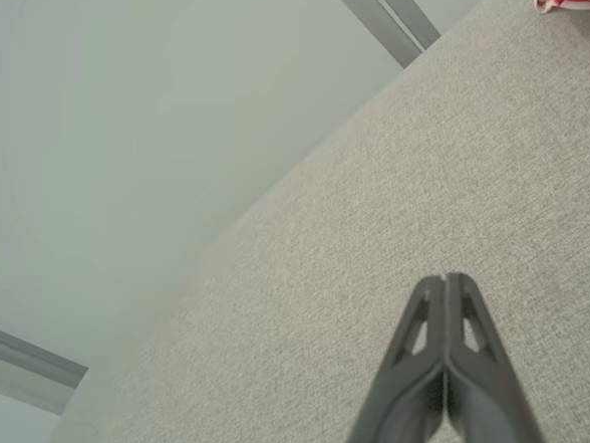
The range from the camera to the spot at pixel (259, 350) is 322 millimeters.
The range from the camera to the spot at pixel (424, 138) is 309 millimeters.
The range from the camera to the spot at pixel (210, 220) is 955 millimeters.
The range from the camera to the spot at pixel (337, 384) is 242 millimeters.
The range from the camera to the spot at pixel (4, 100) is 855 millimeters.
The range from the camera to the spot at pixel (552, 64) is 247 millimeters.
